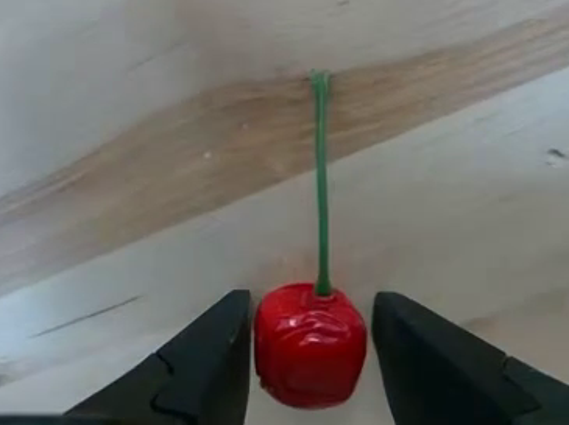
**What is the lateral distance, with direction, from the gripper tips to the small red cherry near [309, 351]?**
0.004 metres to the left.

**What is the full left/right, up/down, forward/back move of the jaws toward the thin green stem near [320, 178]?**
0.002 metres to the left / 0.030 metres up / 0.004 metres forward.

